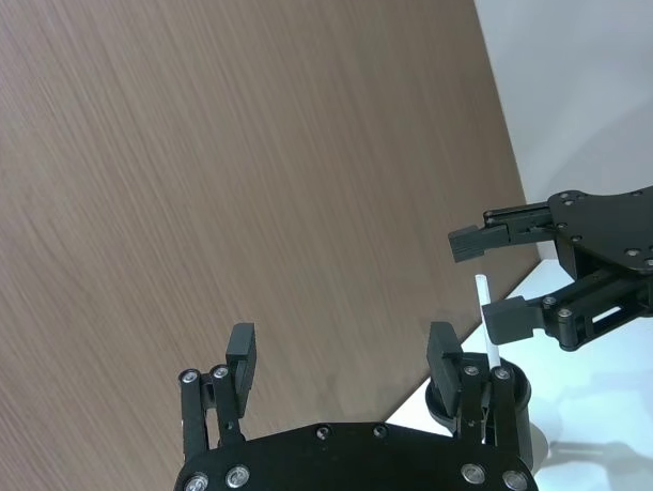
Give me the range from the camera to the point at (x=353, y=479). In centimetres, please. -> 11 cm
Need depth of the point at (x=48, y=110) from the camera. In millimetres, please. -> 312 mm
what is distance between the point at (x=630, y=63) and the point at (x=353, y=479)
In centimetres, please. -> 70 cm
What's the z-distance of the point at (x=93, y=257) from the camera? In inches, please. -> 13 in
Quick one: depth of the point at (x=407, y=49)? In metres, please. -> 0.56 m
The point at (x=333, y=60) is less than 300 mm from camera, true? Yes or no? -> no
